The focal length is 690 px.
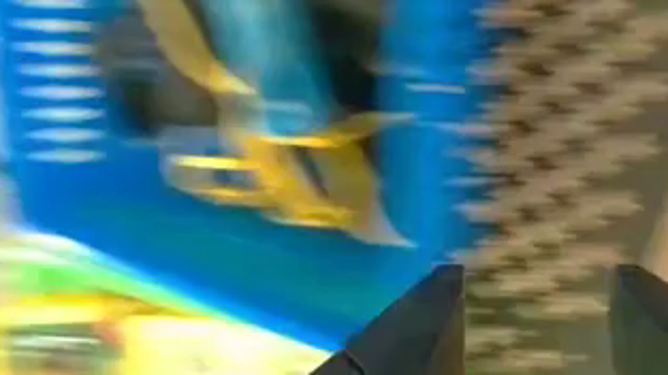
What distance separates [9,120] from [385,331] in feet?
1.262

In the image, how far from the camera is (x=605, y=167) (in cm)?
32.2

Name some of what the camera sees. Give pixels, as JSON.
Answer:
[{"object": "blue basket", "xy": [212, 67]}]

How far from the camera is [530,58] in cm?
33.1

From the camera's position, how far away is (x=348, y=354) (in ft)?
0.246

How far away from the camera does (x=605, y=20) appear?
0.988 ft

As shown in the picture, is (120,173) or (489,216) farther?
(120,173)

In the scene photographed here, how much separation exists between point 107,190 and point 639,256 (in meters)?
0.311

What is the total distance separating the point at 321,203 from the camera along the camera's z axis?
37.6 cm

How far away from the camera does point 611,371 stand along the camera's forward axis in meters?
0.351

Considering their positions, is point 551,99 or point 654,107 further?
point 551,99

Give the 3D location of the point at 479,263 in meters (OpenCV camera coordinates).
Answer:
(0.083, 0.043, 0.387)

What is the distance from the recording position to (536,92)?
0.334m

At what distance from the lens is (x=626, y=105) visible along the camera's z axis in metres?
0.305

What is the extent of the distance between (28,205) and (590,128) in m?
0.313

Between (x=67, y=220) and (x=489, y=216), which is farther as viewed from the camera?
(x=67, y=220)

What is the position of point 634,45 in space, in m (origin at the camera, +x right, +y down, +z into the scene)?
(0.137, -0.065, 0.295)

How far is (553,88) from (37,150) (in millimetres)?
289
